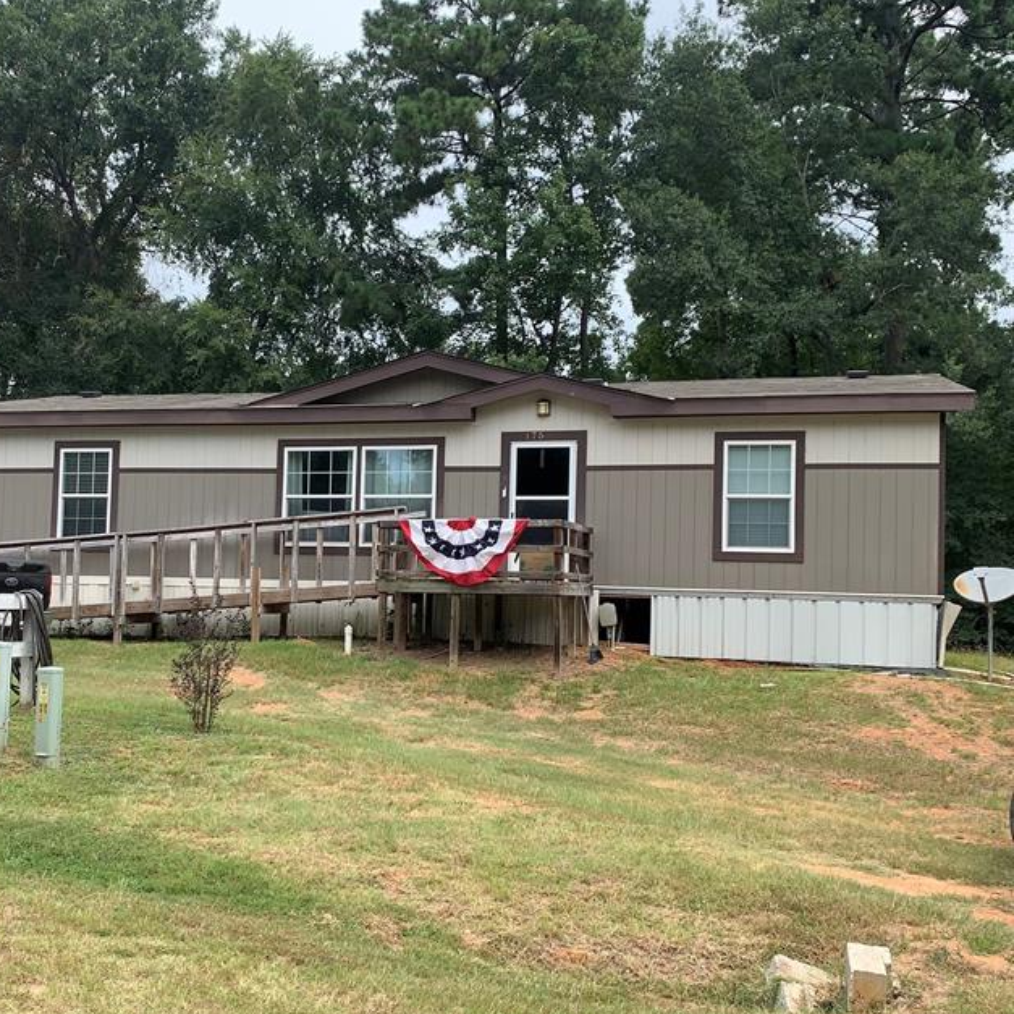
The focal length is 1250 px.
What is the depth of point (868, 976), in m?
4.883
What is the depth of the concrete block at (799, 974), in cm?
505.1
